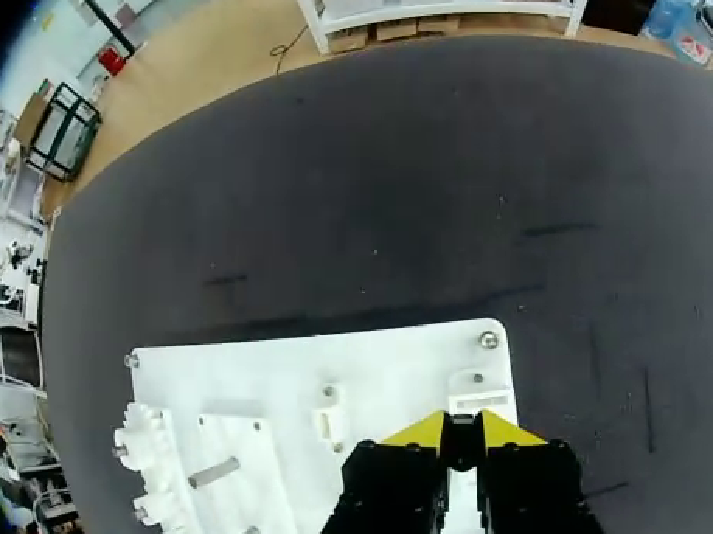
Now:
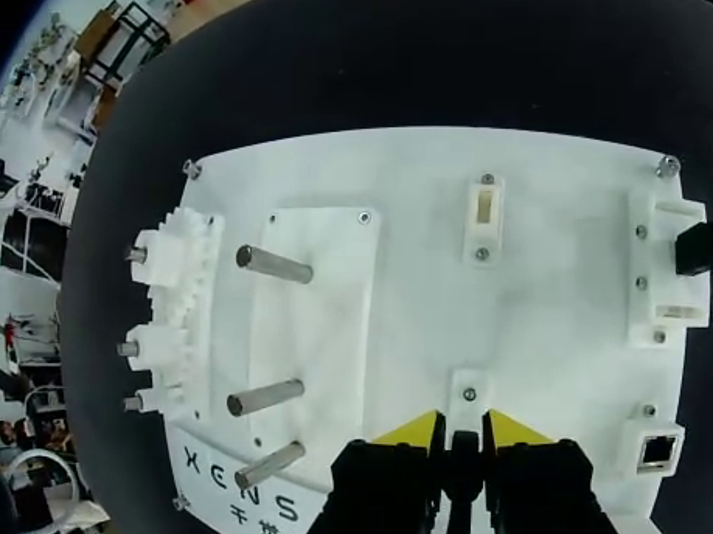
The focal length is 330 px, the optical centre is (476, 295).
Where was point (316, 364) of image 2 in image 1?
[260, 520]
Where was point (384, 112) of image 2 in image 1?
[249, 315]
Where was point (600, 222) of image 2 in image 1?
[425, 408]
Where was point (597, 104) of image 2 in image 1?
[421, 270]
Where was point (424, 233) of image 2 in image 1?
[299, 432]
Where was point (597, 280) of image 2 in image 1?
hidden
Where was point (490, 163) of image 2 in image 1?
[330, 369]
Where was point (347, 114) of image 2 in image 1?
[224, 317]
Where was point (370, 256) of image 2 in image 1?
[270, 453]
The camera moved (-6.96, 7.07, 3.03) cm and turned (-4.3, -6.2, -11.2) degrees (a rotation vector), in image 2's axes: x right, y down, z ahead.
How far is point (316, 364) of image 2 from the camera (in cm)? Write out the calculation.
Match in image 1: (260, 520)
Lens distortion: too large to triangulate
Depth by eye ≈ 12.6 cm
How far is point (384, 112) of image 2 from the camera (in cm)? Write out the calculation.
Match in image 1: (249, 315)
Lens distortion: too large to triangulate
Depth by eye ≈ 14.9 cm
